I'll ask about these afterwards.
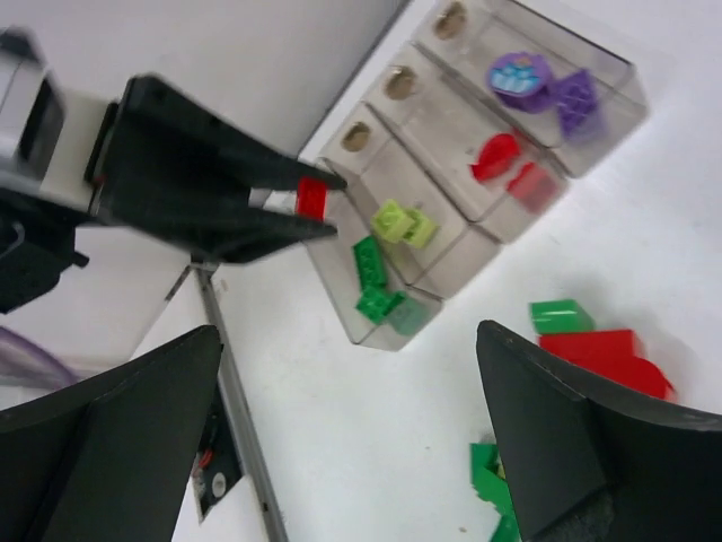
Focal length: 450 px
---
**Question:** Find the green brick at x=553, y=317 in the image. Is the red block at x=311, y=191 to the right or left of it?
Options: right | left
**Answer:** left

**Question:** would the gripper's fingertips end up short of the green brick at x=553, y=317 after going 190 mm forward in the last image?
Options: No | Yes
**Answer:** No

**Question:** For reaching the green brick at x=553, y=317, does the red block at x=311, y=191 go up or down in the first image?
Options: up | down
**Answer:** down

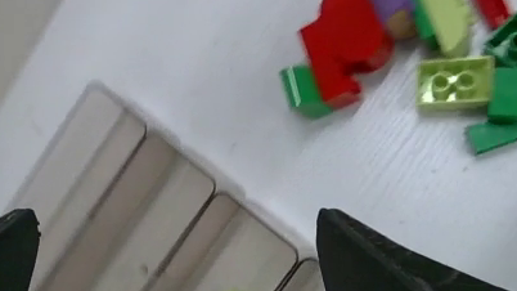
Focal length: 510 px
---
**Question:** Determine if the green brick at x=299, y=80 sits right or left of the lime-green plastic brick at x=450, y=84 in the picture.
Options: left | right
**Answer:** left

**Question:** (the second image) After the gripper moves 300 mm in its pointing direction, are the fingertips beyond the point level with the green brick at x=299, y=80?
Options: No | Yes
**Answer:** Yes

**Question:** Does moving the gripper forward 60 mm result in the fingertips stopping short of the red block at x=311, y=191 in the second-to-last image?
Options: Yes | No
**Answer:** Yes

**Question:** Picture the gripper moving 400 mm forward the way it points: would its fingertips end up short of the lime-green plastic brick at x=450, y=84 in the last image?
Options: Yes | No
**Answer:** No

